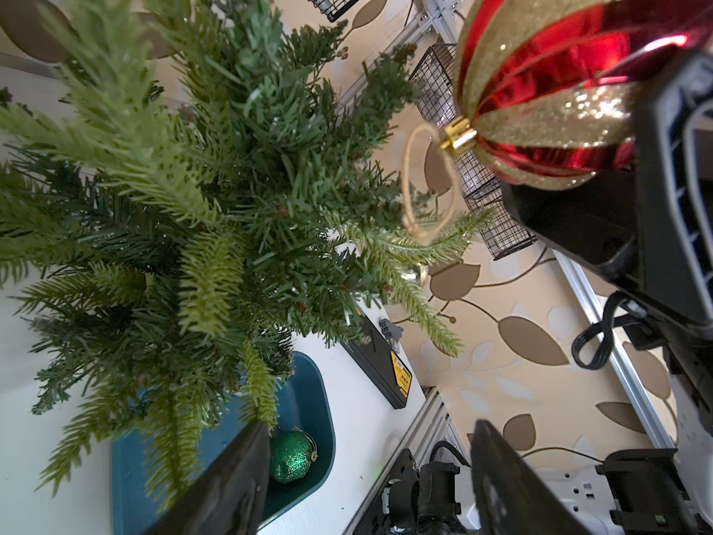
(1) How far does the camera sit from the spot at [164, 139]? A rough figure will do. Don't use digits.
Solution: nine centimetres
(2) How far does the camera sit from the spot at [194, 47]? A rough figure will do. Don't use digits.
Solution: ten centimetres
(3) How far does the camera sit from the spot at [85, 277]? A rough figure will do. Don't use digits.
Solution: twenty centimetres
(4) How far does the camera sit from the spot at [403, 53]? A rough figure will do. Don't use digits.
Solution: thirteen centimetres
